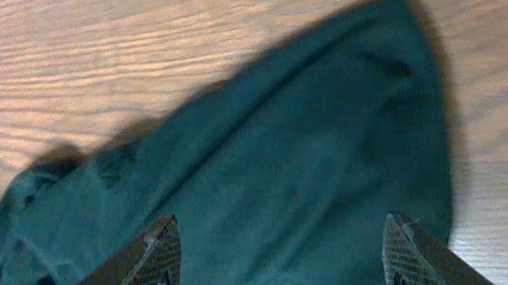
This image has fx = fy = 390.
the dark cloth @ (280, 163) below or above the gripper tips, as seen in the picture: Above.
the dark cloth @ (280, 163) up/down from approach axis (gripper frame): 63 millimetres down.
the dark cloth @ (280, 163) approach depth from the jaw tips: 132 millimetres.
